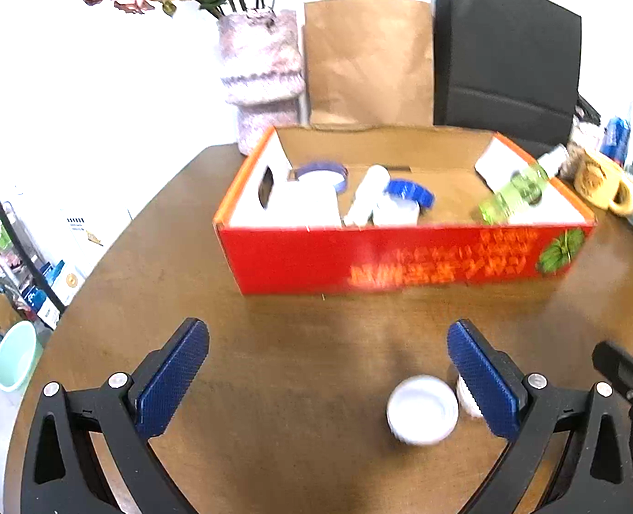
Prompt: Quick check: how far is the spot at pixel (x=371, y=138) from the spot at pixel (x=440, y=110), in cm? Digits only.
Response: 13.3

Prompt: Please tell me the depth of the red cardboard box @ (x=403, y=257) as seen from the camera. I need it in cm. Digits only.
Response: 18.6

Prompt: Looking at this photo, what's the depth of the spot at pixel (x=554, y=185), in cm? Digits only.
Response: 21.6

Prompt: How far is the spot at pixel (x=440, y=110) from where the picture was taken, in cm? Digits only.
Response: 35.8

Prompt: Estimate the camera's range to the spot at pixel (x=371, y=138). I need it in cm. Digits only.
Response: 34.3

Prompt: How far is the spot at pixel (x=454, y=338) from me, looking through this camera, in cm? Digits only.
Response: 10.0

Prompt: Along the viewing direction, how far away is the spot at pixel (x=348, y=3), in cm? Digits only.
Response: 29.2

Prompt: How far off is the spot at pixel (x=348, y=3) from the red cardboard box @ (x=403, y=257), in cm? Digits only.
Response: 39.1

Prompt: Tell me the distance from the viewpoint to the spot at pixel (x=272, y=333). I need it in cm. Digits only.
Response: 19.6

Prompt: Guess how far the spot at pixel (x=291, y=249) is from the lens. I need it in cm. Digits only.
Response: 18.3

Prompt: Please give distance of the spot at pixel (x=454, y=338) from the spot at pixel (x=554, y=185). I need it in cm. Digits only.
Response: 25.4

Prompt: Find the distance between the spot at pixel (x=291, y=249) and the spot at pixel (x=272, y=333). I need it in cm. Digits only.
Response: 6.3

